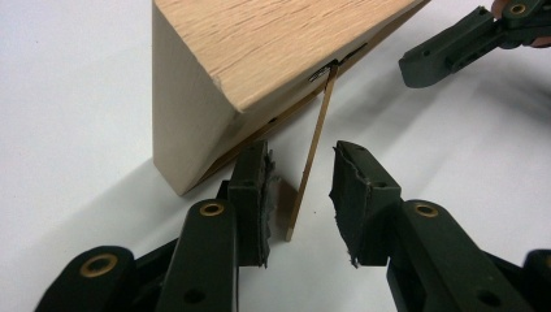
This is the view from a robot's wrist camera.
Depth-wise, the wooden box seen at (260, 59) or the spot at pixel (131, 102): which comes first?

The wooden box seen at (260, 59).

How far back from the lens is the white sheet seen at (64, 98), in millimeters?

181 mm.

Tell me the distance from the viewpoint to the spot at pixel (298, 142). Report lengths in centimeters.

18.5 cm.

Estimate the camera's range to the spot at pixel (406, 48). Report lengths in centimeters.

25.7 cm.

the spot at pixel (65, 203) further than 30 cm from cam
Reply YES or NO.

NO.

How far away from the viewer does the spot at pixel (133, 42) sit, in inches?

8.5 in.

